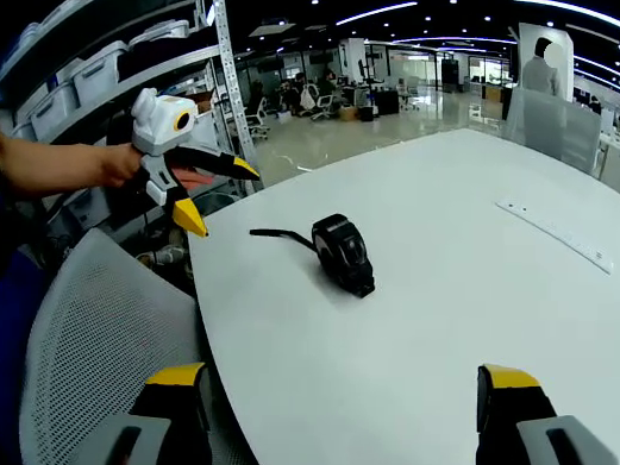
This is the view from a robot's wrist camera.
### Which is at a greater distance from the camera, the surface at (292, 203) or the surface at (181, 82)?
The surface at (181, 82)

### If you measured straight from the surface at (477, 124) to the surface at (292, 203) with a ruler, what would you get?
Roughly 4.73 meters

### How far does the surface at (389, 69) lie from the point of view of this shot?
Roughly 5.03 meters

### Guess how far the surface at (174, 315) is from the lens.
Roughly 0.31 meters

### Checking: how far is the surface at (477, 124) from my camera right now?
Roughly 3.58 meters

